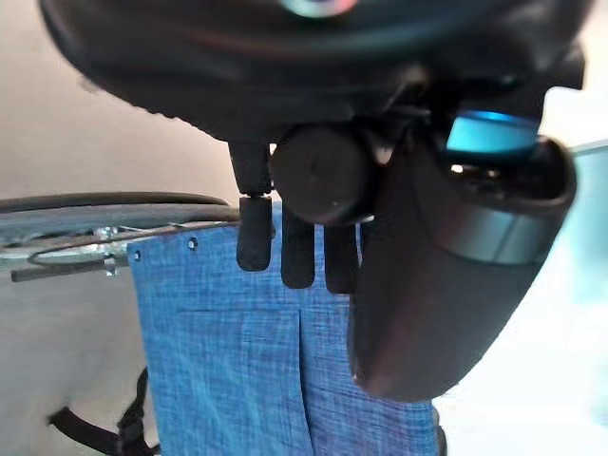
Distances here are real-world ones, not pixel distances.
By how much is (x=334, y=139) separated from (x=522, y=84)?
3.2 cm

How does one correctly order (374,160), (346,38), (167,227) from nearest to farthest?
(346,38)
(374,160)
(167,227)

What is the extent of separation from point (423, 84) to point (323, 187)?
26 millimetres

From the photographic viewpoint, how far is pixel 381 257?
6.4 centimetres

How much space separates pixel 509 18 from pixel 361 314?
61mm

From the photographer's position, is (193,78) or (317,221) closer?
(193,78)

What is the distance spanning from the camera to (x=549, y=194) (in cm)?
4.9

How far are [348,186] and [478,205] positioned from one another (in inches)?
1.00

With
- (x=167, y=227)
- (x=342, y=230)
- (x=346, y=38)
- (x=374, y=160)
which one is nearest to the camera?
(x=346, y=38)

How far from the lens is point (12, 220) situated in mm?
167

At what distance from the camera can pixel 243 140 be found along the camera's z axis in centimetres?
6.9

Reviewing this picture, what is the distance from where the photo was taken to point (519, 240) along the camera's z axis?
0.046 m

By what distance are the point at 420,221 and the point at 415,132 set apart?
0.054 ft

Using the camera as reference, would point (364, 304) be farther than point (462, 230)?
Yes

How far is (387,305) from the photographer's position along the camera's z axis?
0.065m

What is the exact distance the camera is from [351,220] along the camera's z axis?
7.0cm

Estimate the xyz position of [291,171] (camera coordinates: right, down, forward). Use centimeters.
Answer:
(-0.6, -1.5, 6.5)

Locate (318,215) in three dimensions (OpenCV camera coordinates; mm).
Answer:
(0, -6, 67)

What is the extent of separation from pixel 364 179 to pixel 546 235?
0.109 feet

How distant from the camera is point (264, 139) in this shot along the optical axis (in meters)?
0.068

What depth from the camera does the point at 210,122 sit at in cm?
6.1

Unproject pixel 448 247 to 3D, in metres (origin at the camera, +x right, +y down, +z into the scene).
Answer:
(0.022, 0.001, 0.049)

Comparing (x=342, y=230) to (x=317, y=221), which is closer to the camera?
(x=317, y=221)
